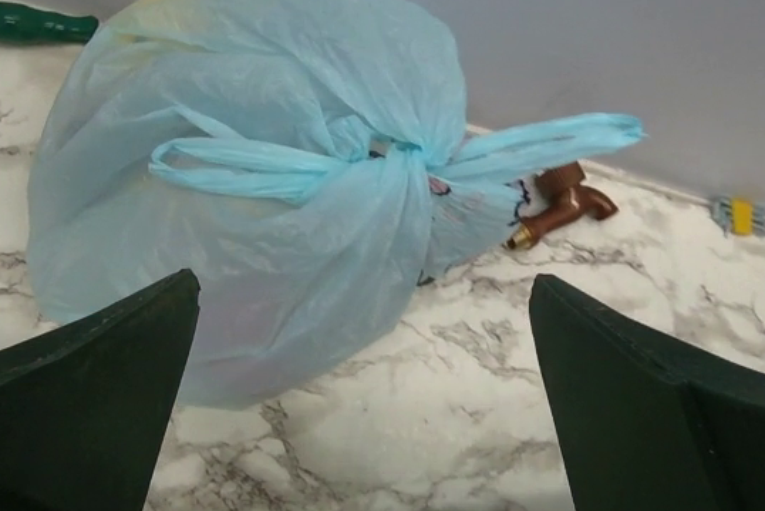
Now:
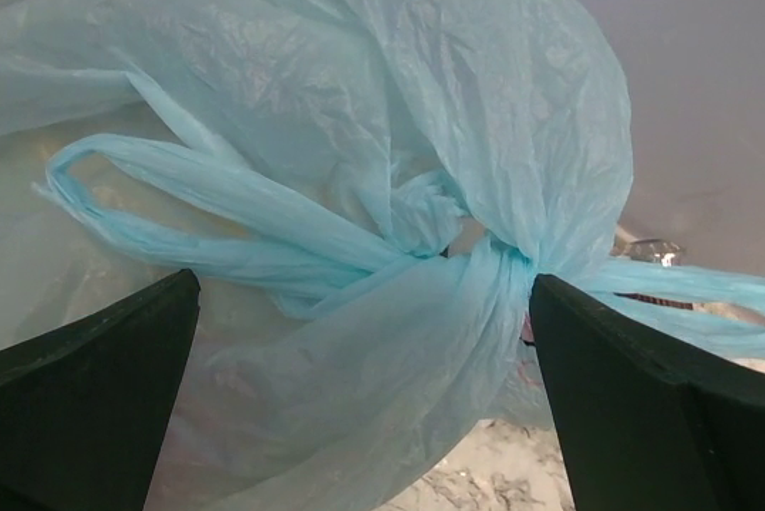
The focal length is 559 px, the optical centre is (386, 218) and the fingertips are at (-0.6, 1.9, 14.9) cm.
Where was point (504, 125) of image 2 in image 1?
[373, 75]
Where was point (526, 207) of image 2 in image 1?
[403, 115]
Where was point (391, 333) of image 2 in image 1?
[348, 198]
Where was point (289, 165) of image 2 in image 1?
[270, 130]
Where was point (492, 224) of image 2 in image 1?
[388, 131]
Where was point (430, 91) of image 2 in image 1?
[329, 70]
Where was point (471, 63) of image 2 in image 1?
[345, 50]
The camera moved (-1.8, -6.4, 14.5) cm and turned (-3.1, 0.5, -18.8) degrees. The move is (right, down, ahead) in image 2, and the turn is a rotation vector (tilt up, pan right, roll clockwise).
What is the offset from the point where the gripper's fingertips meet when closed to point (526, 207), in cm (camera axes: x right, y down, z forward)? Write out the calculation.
Match in image 1: (403, 115)
Lens distortion: small
With the camera's turn undone = (403, 115) rotated by (3.1, -0.5, 18.8) degrees = (436, 94)
Shift in y = 94 − 207 = -113 px
Pixels from centre = 94 − 218 = -124 px
Depth = (focal length × move down − pixels from centre × move ahead) ÷ shift = (559 × (-6.4) − (-124) × 14.5) ÷ (-113) = (-3577.6 − (-1798)) ÷ (-113) = -1779.6 ÷ (-113) = 15.7 cm
Right of the camera = (x − centre x) × depth ÷ focal length = (526 − 386) × 15.7 ÷ 559 = 3.9 cm
Down from the camera = (y − centre y) × depth ÷ focal length = (207 − 218) × 15.7 ÷ 559 = -0.3 cm
Offset = (right, down, depth) − fingertips = (3.9, -0.3, 15.7) − (-0.6, 1.9, 14.9) = (4.5, -2.2, 0.8) cm
Between the fingers? no
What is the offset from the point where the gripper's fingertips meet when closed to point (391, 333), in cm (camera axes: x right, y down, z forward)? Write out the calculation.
Match in image 1: (348, 198)
Lens distortion: small
With the camera's turn undone = (348, 198) rotated by (3.1, -0.5, 18.8) degrees = (356, 156)
Shift in y = 156 − 333 = -177 px
Pixels from centre = 156 − 218 = -62 px
Depth = (focal length × move down − pixels from centre × move ahead) ÷ shift = (559 × (-6.4) − (-62) × 14.5) ÷ (-177) = (-3577.6 − (-899)) ÷ (-177) = -2678.6 ÷ (-177) = 15.1 cm
Right of the camera = (x − centre x) × depth ÷ focal length = (391 − 386) × 15.1 ÷ 559 = 0.1 cm
Down from the camera = (y − centre y) × depth ÷ focal length = (333 − 218) × 15.1 ÷ 559 = 3.1 cm
Offset = (right, down, depth) − fingertips = (0.1, 3.1, 15.1) − (-0.6, 1.9, 14.9) = (0.7, 1.2, 0.2) cm
Between the fingers? yes
